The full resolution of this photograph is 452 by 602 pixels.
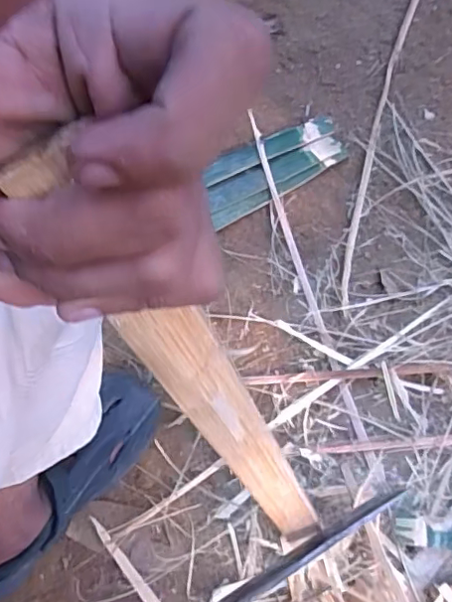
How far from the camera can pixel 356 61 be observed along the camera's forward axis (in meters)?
0.868

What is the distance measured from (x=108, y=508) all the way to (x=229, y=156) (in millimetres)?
459

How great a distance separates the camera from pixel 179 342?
20.6 centimetres

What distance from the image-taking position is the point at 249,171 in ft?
2.473

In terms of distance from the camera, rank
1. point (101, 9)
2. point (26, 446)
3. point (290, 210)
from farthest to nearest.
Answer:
point (290, 210) → point (26, 446) → point (101, 9)

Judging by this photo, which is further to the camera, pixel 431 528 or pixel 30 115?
pixel 431 528

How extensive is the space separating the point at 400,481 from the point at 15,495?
0.385 m

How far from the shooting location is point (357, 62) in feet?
2.846

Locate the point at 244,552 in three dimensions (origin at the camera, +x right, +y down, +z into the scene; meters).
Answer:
(0.019, 0.255, 0.573)

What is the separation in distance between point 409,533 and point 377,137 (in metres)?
0.516

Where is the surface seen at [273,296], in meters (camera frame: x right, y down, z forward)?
(0.058, -0.005, 0.695)

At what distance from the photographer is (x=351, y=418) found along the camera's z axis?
624mm

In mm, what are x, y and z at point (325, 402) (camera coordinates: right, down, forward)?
(110, 113, 632)

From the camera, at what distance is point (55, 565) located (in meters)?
0.565

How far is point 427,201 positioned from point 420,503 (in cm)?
38.4

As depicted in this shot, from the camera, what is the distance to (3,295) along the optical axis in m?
0.176

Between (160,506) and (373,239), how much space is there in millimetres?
412

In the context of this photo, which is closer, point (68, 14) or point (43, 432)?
point (68, 14)

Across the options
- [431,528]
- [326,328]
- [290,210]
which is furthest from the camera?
[290,210]

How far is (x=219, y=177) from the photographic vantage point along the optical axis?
2.457ft

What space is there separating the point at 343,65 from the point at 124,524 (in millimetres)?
704

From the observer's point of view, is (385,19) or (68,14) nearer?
(68,14)

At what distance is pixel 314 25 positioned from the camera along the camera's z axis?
887 mm
